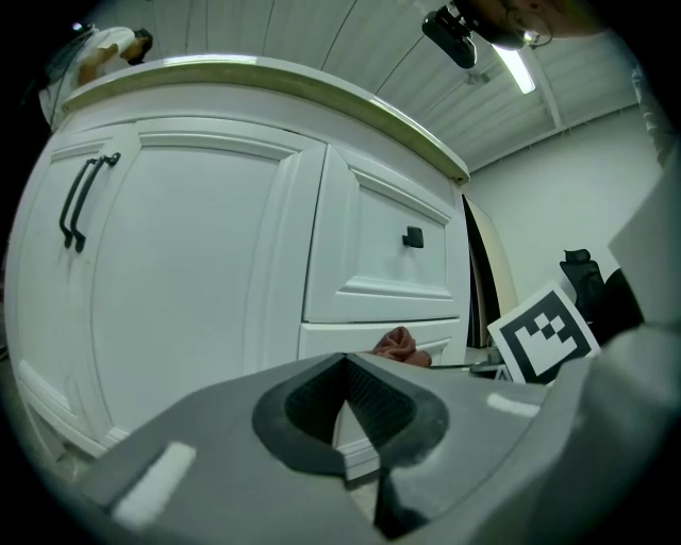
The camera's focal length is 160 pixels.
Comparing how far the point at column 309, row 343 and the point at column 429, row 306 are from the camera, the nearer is the point at column 309, row 343.
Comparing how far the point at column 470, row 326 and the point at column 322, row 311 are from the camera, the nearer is the point at column 322, row 311.
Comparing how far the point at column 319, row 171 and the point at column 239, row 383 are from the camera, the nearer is the point at column 239, row 383.
